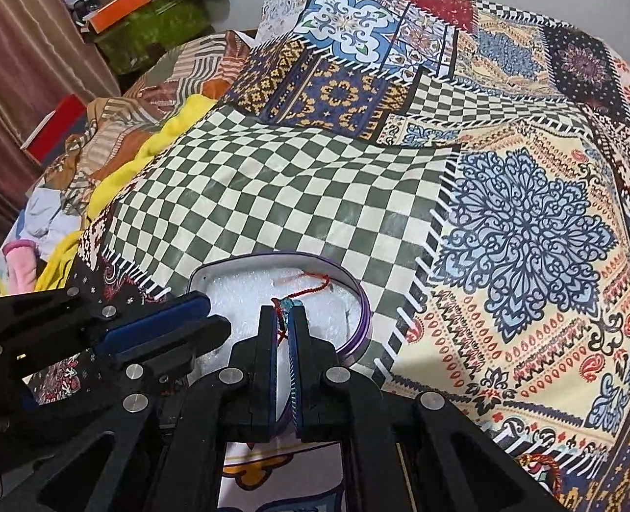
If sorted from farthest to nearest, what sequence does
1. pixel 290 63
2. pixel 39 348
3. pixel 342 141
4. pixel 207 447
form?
1. pixel 290 63
2. pixel 342 141
3. pixel 39 348
4. pixel 207 447

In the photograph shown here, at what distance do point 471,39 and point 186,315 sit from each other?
0.508m

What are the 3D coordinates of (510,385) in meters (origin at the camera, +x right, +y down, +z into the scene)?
(0.096, 0.063, 0.115)

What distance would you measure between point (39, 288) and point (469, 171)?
63.8 cm

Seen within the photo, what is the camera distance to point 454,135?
0.228 m

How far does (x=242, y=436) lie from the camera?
0.066 meters

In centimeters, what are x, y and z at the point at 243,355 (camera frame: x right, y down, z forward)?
(-2.2, 3.1, 8.9)

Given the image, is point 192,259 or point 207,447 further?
point 192,259

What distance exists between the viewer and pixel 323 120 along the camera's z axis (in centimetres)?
27.6

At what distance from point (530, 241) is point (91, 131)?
0.936 m

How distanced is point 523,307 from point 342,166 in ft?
0.500

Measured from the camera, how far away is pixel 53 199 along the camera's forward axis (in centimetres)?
49.6

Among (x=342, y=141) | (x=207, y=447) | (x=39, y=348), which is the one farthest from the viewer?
(x=342, y=141)

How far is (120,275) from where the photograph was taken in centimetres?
21.5

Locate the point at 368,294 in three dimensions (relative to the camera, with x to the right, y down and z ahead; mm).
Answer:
(31, 22, 168)

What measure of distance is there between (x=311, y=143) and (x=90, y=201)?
308mm

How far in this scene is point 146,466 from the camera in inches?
1.88

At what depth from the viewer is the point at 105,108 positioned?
628mm

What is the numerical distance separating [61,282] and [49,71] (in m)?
1.384

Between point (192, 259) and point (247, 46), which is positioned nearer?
point (192, 259)

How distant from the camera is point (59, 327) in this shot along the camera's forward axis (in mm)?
93

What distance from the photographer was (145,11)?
82.3 centimetres

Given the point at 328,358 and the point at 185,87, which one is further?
the point at 185,87
